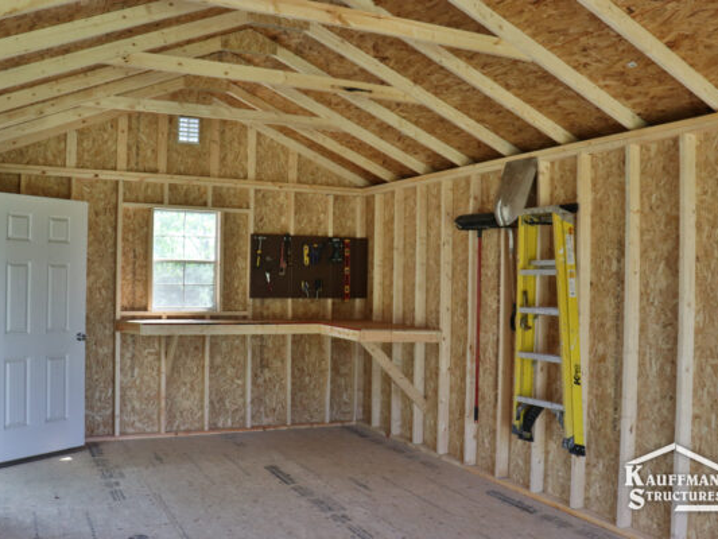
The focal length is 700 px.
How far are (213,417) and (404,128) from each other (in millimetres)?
3823

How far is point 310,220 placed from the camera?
8186 millimetres

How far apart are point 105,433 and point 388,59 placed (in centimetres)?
482

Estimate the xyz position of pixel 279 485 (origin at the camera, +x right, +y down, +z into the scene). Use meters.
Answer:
(-0.65, 1.77, 5.71)

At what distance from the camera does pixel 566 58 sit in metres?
4.42

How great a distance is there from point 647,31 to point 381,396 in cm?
514

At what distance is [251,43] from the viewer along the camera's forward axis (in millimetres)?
5877

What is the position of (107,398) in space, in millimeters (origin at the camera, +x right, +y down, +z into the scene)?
(-2639, 1348, 7322)

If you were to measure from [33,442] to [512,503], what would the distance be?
4.31m

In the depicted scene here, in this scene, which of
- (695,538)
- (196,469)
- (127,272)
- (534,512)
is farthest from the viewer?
(127,272)

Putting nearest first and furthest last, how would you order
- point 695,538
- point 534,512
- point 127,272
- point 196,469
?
point 695,538, point 534,512, point 196,469, point 127,272

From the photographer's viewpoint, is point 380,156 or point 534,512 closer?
point 534,512

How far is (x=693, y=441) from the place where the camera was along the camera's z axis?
4283 millimetres

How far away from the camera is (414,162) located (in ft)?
23.1

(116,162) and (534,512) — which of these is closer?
(534,512)

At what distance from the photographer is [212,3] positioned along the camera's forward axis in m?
3.76

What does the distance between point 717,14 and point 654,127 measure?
1014 mm

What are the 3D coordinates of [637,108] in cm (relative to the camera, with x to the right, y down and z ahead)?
(186, -107, 462)

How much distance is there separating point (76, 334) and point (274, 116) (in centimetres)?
286

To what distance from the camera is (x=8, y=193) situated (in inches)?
258

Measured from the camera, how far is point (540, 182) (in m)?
5.49

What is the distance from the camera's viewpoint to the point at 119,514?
4.96m

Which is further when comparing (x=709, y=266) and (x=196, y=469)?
(x=196, y=469)
